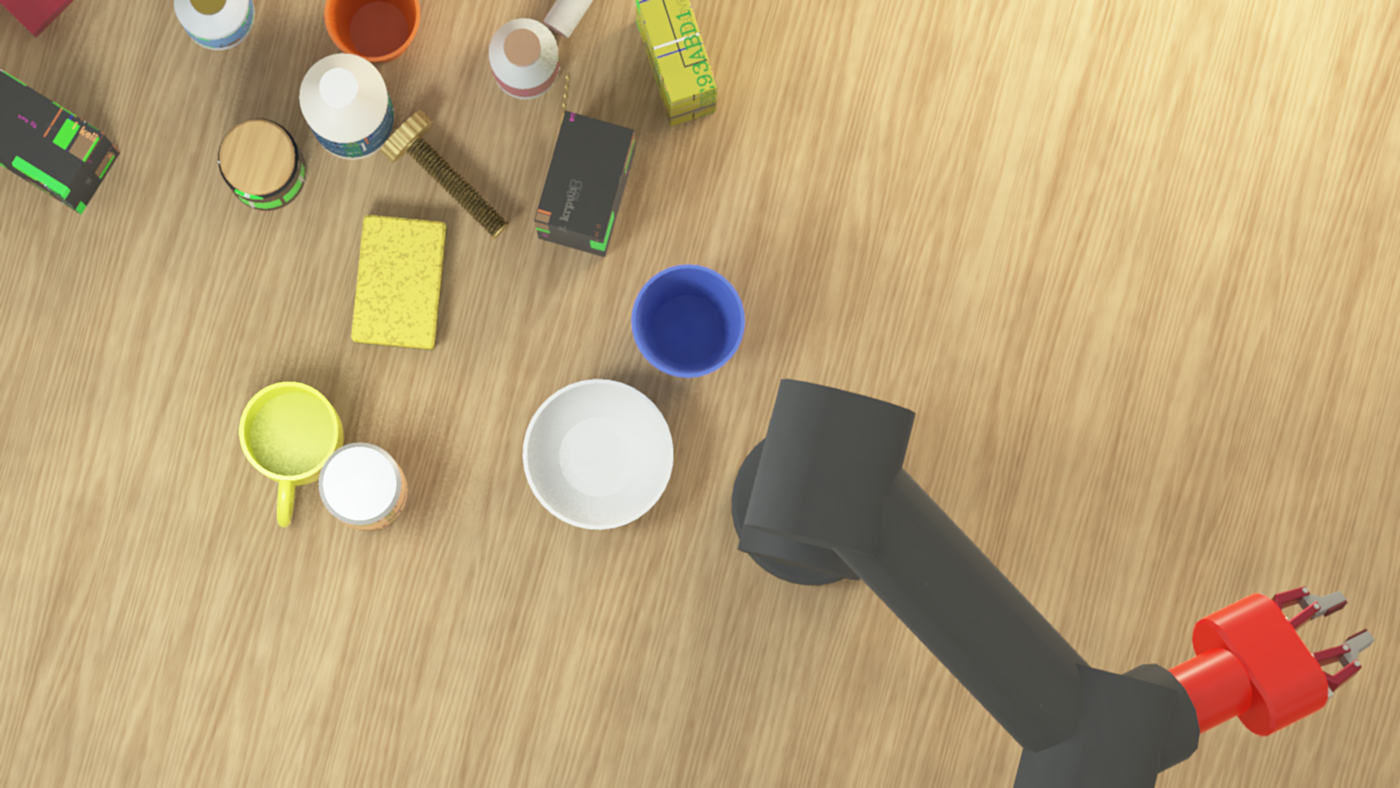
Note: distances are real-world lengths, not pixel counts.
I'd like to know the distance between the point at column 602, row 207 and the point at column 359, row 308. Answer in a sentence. They're about 0.25 m apart.
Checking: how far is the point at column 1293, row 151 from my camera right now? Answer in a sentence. I'd say 5.02 m.
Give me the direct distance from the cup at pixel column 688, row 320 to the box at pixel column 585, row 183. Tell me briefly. About 0.21 m.
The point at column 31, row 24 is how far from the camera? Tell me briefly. 5.00 m, roughly.
